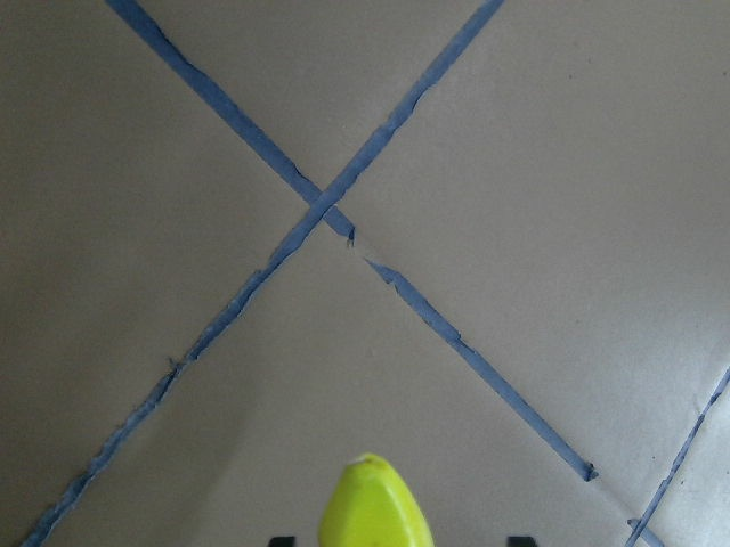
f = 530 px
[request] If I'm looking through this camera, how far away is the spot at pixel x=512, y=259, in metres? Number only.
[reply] 0.346
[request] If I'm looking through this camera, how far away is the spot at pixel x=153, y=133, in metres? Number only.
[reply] 0.241
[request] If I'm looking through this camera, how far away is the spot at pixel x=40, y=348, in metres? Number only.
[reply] 0.230
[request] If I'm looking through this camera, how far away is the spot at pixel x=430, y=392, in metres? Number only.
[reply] 0.329
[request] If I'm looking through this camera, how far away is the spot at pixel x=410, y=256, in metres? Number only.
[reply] 0.310
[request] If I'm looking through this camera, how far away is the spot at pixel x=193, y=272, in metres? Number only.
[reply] 0.256
